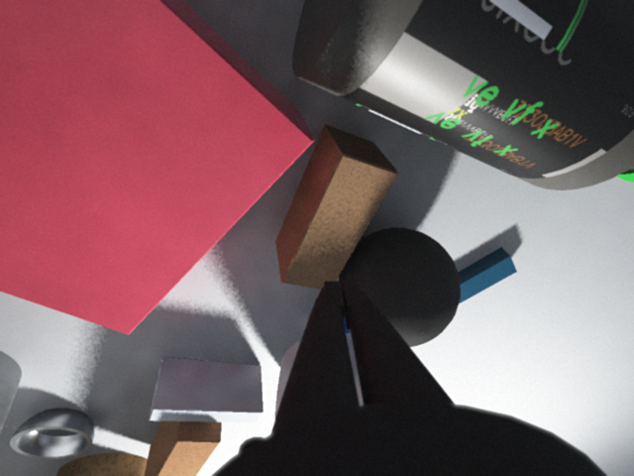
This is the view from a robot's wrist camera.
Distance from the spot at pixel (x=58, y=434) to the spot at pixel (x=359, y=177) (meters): 0.320 m
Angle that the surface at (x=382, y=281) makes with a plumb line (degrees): 28 degrees
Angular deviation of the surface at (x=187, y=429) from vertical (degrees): 0 degrees
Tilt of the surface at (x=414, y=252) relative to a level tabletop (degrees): 76 degrees
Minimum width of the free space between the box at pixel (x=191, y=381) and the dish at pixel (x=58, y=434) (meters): 0.073 m
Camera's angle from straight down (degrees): 39 degrees
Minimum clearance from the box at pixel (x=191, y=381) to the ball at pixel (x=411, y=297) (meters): 0.105 m
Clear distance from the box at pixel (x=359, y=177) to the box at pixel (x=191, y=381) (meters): 0.122 m
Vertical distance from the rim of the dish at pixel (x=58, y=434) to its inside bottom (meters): 0.013 m
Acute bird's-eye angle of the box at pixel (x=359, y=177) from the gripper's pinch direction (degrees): 67 degrees
